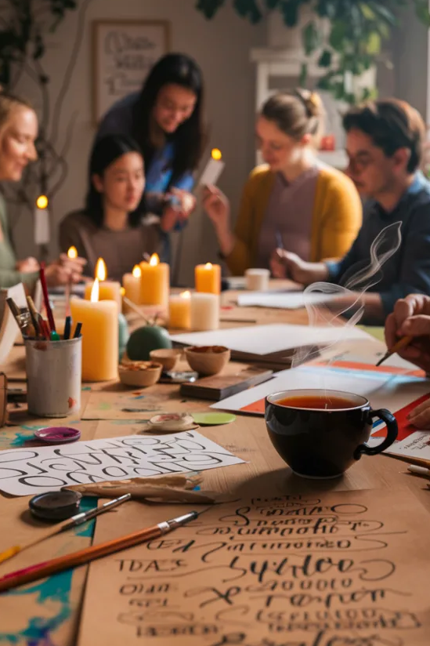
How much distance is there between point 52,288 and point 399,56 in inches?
113

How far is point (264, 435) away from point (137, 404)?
0.23m

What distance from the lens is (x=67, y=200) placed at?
4384mm

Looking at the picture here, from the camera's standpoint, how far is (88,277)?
2.65 metres

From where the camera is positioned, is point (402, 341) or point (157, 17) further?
point (157, 17)

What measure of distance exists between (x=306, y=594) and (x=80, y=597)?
0.16 meters

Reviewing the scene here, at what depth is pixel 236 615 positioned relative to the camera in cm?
52

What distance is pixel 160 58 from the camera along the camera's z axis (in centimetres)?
394

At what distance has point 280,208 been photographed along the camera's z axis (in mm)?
3423

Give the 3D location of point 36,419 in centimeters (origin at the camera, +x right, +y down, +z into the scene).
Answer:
(-24, 13, 102)

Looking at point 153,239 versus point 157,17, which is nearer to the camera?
point 153,239

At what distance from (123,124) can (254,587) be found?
3236 millimetres

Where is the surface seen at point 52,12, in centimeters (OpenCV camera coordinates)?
(-90, -172, 420)

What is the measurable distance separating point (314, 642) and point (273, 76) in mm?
4070

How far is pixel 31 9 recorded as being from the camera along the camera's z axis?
13.8ft

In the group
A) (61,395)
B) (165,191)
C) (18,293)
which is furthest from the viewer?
(165,191)

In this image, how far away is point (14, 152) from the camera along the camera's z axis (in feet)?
8.51

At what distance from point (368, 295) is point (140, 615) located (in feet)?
5.07

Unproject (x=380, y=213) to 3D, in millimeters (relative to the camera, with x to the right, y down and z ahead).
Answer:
(538, -356, 2486)

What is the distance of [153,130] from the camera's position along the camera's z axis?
3547mm

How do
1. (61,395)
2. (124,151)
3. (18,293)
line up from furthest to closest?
(124,151) > (18,293) > (61,395)

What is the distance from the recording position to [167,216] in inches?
130
